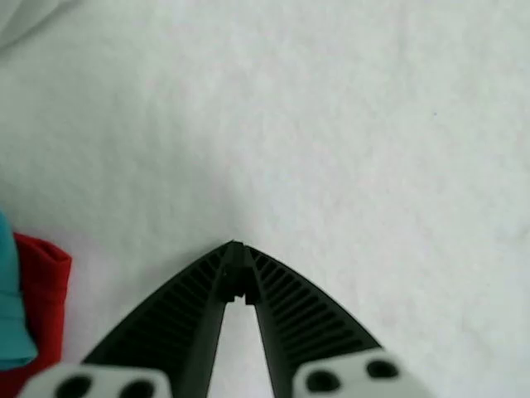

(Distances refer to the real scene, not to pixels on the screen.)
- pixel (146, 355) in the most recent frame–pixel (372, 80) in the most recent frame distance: 11.9 cm
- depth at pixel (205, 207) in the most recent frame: 15.0 cm
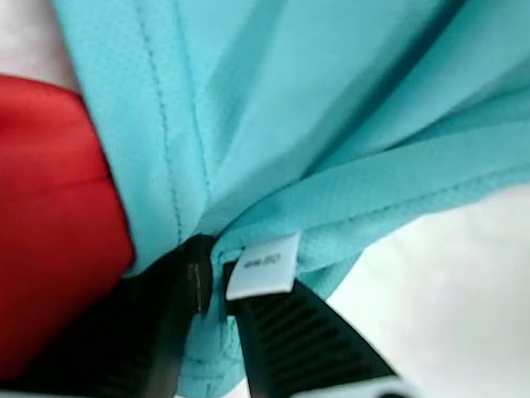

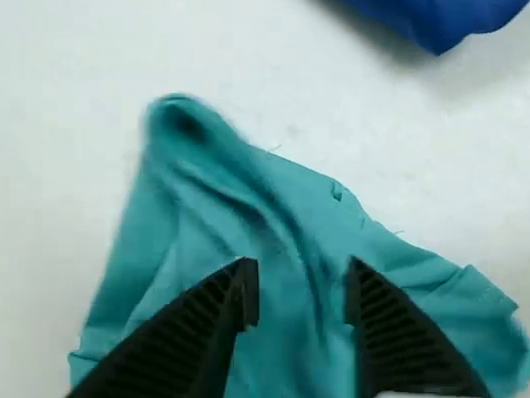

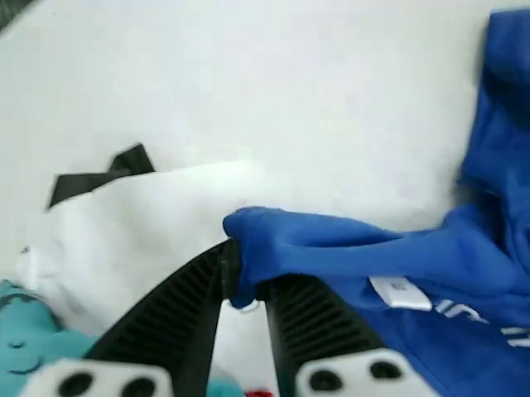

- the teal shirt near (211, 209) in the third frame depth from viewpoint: 19.5 cm
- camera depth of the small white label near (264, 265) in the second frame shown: 11.2 cm
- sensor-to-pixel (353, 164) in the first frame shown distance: 14.7 cm
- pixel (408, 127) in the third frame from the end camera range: 11.4 cm
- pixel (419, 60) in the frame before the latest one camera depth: 19.0 cm
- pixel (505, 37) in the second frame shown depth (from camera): 10.5 cm
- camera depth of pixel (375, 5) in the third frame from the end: 10.5 cm
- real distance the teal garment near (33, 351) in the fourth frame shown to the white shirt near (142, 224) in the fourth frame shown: 9.0 cm
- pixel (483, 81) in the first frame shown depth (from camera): 14.2 cm
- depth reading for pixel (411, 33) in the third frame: 17.5 cm
